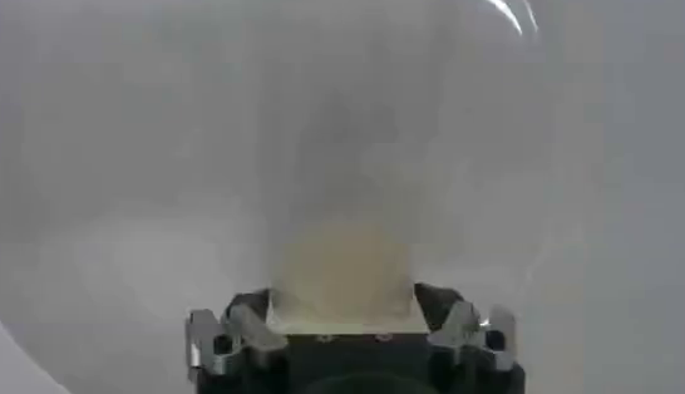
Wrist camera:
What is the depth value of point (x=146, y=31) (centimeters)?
20.4 cm

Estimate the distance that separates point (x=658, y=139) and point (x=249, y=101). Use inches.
10.6 in

